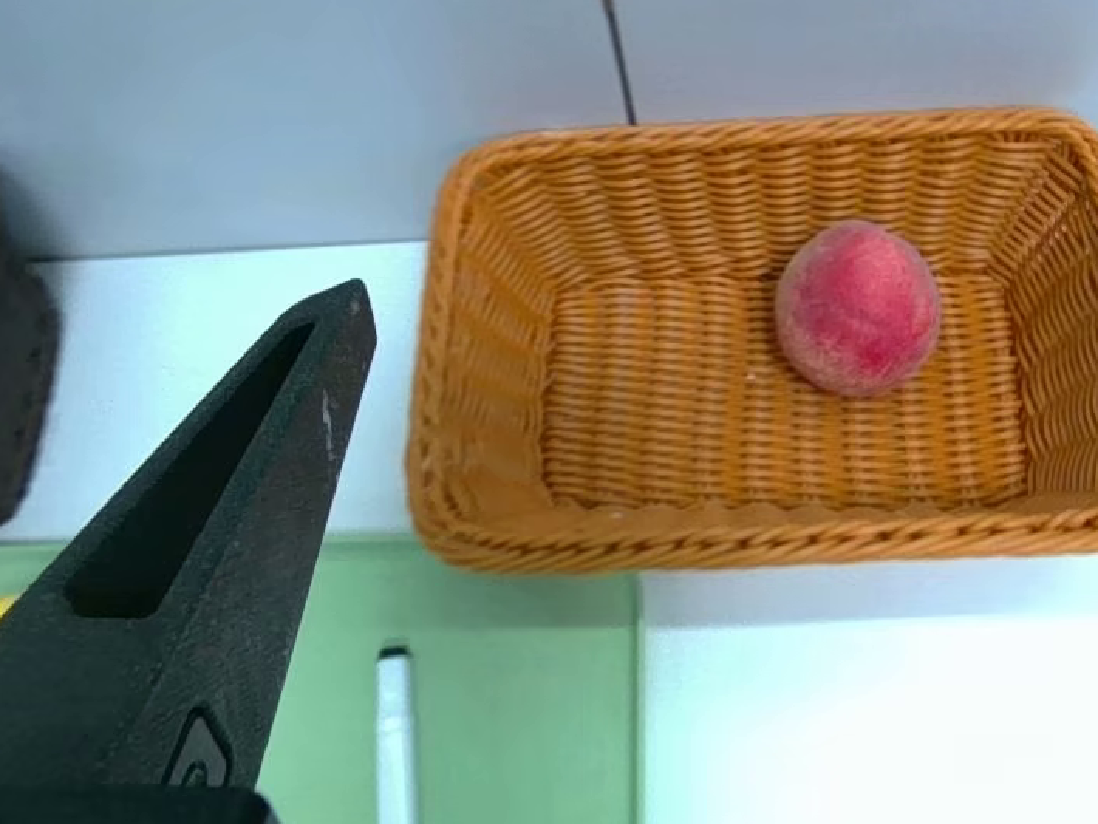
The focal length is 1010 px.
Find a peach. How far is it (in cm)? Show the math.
Pixel: (860, 291)
Edge pixels: (788, 264), (927, 357)
Apparent span = sqrt((927 - 788)^2 + (357 - 264)^2) = 167 px
Actual span ≈ 7.1 cm
Depth = focal length * actual span / apparent span = 1010 * 7.1 / 167 = 42.9 cm
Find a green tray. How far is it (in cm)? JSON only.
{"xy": [523, 639], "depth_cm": 44.8}
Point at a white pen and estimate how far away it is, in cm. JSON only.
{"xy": [392, 665], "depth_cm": 43.4}
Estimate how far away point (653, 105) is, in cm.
44.7
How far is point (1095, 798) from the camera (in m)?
0.40
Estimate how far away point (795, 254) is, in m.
0.45
